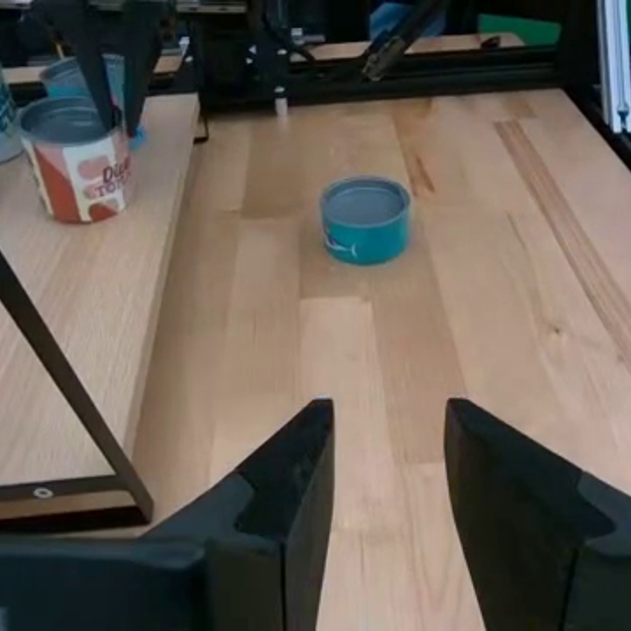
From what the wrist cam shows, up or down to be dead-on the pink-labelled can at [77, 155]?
Up.

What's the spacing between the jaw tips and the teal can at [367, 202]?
320 mm.

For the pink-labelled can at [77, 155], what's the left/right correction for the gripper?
168 mm to the left.

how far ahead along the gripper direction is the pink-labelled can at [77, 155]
261 mm.

